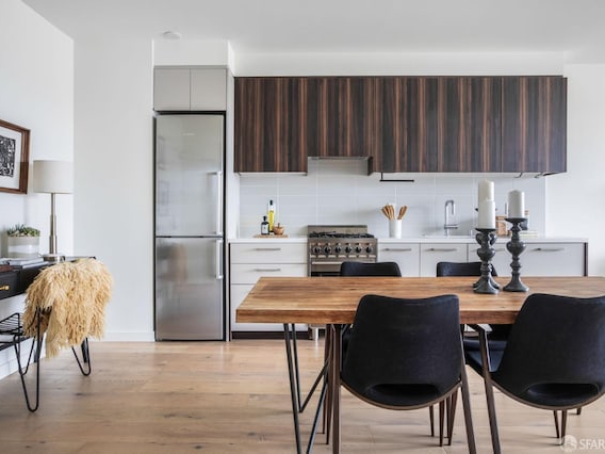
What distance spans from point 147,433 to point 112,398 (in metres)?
0.57

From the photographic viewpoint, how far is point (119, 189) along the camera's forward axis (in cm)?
395

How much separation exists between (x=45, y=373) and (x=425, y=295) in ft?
8.91

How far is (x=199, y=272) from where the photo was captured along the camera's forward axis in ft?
12.9

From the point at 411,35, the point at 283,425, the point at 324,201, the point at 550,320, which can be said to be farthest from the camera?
the point at 324,201

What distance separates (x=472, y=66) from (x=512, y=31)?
0.52 metres

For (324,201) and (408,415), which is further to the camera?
(324,201)

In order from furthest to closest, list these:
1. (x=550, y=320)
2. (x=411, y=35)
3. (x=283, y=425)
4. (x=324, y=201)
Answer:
(x=324, y=201) → (x=411, y=35) → (x=283, y=425) → (x=550, y=320)

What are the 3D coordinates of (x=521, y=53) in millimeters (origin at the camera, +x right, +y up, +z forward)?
(2109, 1670, 4304)

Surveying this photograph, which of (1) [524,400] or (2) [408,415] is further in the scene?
(2) [408,415]

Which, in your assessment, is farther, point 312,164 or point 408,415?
point 312,164

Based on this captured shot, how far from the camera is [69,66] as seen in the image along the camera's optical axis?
3860 mm

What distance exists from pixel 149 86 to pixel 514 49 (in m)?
3.43

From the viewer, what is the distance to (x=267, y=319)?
1629 mm

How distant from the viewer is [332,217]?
15.2ft

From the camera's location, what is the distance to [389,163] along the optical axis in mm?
4207

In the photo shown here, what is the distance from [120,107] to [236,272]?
183cm

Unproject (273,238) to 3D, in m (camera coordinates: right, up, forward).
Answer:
(-0.27, -0.10, 4.04)

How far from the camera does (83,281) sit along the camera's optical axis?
2.60m

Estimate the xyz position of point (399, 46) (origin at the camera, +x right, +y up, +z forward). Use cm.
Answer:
(91, 170, 416)

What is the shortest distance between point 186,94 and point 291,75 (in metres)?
1.05

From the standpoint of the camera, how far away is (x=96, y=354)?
3.55 meters

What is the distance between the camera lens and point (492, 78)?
13.8 feet
